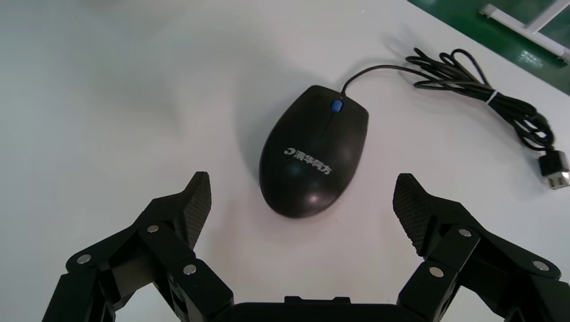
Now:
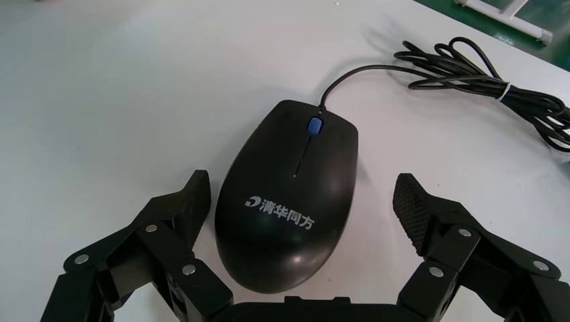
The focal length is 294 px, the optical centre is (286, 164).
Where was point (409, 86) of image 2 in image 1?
[414, 85]
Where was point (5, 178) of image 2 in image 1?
[104, 122]
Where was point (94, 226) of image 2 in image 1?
[166, 163]
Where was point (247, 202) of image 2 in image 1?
[284, 152]
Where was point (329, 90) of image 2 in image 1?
[349, 81]
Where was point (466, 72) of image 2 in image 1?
[462, 78]
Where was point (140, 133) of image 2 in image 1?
[200, 100]
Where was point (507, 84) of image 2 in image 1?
[494, 91]
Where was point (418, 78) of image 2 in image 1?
[422, 79]
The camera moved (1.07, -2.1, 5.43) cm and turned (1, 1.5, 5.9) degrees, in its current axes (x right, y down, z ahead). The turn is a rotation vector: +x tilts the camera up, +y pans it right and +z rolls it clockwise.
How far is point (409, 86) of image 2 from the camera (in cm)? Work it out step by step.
In image 1: (414, 85)
Lens distortion: small
Without the rotation = (414, 85) rotated by (-1, -1.5, -5.9) degrees = (396, 79)
Parallax in x = 396 − 409 = -13 px
Pixels from centre = 396 − 286 = 110 px
Depth = (focal length × move right − pixels from centre × move ahead) / parallax = (294 × 1.07 − 110 × 5.43) / (-13) = (314.58 − 597.3) / (-13) = -282.72 / (-13) = 21.7 cm
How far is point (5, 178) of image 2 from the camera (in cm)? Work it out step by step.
In image 1: (104, 122)
Lens distortion: small
Without the rotation = (104, 122) rotated by (-1, -1.5, -5.9) degrees = (90, 146)
Parallax in x = 90 − 5 = 85 px
Pixels from centre = 90 − 286 = -196 px
Depth = (focal length × move right − pixels from centre × move ahead) / parallax = (294 × 1.07 − (-196) × 5.43) / 85 = (314.58 − (-1064.28)) / 85 = 1378.86 / 85 = 16.2 cm
